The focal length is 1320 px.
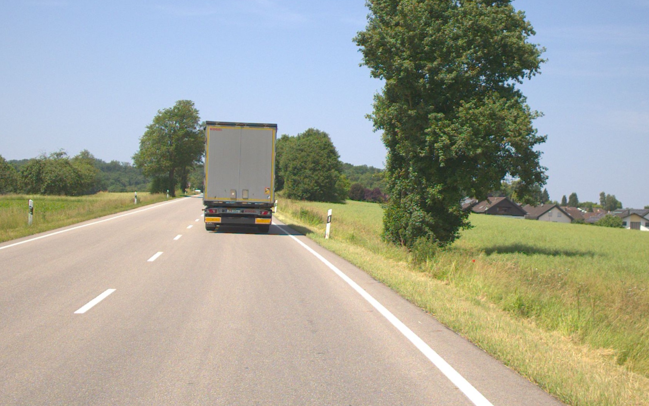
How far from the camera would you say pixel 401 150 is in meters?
45.5

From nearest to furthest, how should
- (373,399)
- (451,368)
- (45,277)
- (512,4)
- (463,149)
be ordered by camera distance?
(373,399)
(451,368)
(45,277)
(463,149)
(512,4)

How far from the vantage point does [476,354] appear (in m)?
12.7

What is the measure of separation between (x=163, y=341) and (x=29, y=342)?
1331mm

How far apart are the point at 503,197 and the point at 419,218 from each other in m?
5.90

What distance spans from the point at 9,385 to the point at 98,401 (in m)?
1.03

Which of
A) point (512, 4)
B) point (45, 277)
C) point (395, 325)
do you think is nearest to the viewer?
point (395, 325)

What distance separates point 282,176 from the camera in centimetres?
4642

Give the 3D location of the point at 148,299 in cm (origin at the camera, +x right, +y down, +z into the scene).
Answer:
(-246, 134, 1839)

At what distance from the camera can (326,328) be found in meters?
15.0

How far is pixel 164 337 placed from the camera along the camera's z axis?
14.0 meters

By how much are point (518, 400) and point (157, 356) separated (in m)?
3.82

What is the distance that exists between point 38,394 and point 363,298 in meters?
9.69

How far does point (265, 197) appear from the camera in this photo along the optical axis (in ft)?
153

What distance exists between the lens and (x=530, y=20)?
44.0 metres

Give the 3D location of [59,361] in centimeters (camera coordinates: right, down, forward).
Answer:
(-239, 141, 1189)

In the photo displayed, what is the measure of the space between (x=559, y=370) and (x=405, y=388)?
146cm

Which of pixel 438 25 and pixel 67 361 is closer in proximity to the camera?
pixel 67 361

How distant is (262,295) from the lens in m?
19.5

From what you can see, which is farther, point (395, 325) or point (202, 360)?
point (395, 325)

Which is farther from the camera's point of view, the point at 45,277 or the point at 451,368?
the point at 45,277

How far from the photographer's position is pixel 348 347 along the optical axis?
1324 cm

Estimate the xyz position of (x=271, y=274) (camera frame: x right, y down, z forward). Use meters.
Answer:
(-0.97, 1.32, 24.38)
